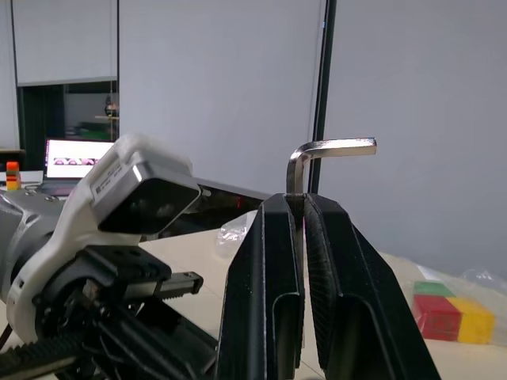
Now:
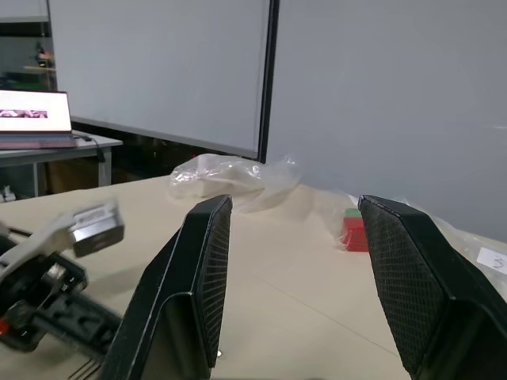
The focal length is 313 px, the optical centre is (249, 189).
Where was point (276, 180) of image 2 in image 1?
hidden
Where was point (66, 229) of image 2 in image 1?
moved
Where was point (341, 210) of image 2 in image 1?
[409, 283]
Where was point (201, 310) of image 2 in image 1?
on the gripper
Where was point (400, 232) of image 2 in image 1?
on the gripper
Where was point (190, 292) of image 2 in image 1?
on the gripper
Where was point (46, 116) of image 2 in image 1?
hidden
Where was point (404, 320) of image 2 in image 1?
on the gripper
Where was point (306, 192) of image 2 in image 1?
hidden
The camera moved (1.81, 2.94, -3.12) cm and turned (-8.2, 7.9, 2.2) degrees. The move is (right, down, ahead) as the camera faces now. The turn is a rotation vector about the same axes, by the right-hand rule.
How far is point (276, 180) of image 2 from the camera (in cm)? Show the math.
In image 1: hidden, so can't triangulate
Depth by eye: about 63.8 cm
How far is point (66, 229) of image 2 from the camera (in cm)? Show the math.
In image 1: it moved, so can't triangulate
Depth by eye: about 19.8 cm
